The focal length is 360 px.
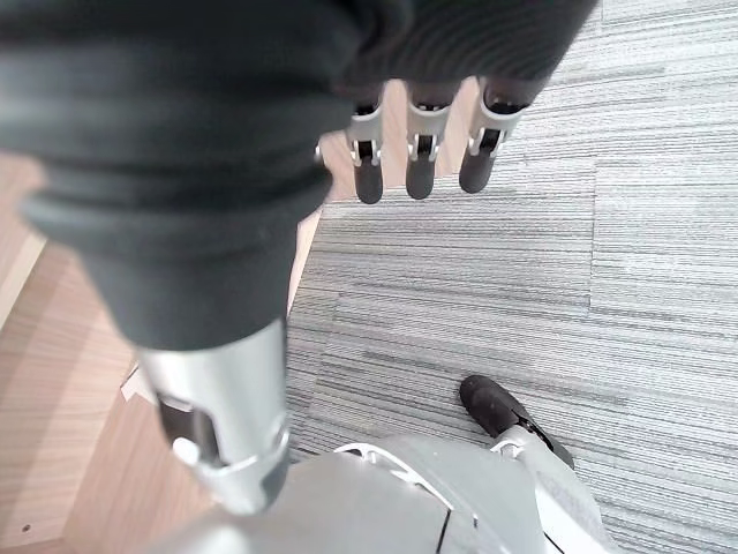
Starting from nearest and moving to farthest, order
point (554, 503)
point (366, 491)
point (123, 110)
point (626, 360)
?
point (123, 110) → point (366, 491) → point (554, 503) → point (626, 360)

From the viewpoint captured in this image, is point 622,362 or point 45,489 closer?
point 622,362

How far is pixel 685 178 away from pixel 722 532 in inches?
18.57

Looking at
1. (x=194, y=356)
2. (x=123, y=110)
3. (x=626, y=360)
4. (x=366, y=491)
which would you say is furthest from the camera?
(x=626, y=360)

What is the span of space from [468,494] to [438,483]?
0.019m

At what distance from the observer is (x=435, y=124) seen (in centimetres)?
15.3

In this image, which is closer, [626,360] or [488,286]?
[626,360]

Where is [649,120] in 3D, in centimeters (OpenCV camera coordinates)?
(48.3, -28.2, 58.9)

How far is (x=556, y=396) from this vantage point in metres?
0.517

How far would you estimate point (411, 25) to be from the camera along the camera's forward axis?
60 millimetres

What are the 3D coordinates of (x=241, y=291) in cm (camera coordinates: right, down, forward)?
(-1.9, -0.1, 6.2)

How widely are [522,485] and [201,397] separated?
23.9 cm

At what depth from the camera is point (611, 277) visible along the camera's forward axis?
0.540m

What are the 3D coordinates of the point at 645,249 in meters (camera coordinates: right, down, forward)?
(0.429, -0.065, 0.533)

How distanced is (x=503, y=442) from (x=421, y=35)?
1.155ft

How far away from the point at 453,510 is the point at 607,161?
66.3cm

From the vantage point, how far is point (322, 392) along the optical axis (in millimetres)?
670

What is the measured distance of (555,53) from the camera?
7.4cm

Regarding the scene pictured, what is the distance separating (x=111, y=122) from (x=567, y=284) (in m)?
0.632

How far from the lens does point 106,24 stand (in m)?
0.039

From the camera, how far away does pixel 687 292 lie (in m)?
0.495

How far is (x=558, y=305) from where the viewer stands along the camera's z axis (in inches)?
21.94

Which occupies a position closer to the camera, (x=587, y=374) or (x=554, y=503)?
(x=554, y=503)
